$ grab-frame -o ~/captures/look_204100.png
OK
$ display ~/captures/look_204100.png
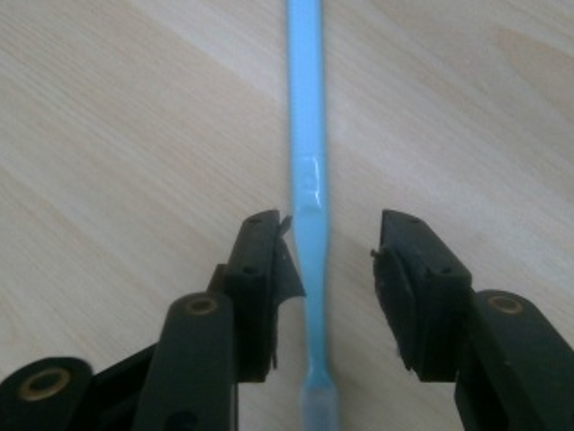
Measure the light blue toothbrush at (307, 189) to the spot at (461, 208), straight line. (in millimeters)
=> 54 millimetres
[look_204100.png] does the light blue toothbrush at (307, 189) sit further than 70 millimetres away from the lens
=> Yes
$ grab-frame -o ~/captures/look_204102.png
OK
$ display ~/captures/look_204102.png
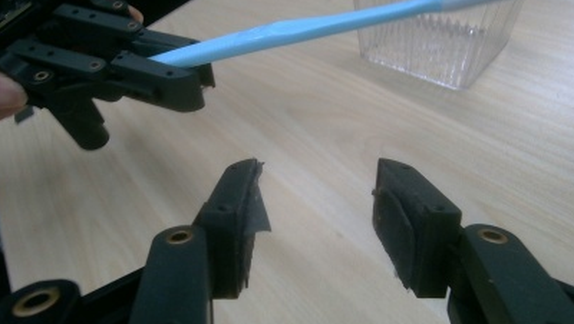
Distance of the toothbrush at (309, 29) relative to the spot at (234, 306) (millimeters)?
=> 158 millimetres
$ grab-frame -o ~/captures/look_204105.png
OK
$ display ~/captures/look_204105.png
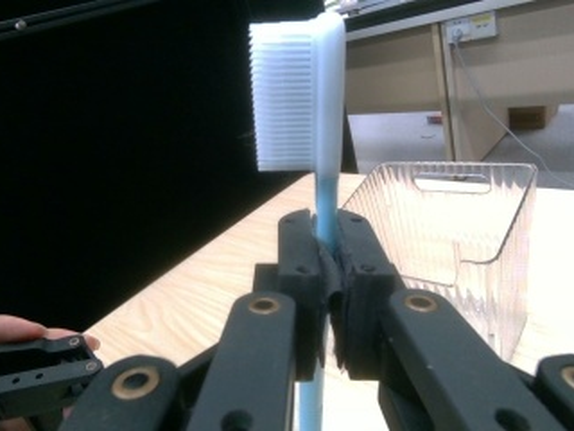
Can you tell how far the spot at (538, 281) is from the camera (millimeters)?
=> 308 millimetres
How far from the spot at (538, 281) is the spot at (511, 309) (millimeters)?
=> 97 millimetres
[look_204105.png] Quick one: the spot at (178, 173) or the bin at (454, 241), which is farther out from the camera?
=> The spot at (178, 173)
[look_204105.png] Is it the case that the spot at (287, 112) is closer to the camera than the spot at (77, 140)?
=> Yes
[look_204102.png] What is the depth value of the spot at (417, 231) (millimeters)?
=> 73 millimetres
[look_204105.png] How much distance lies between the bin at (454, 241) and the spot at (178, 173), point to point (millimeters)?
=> 570 millimetres
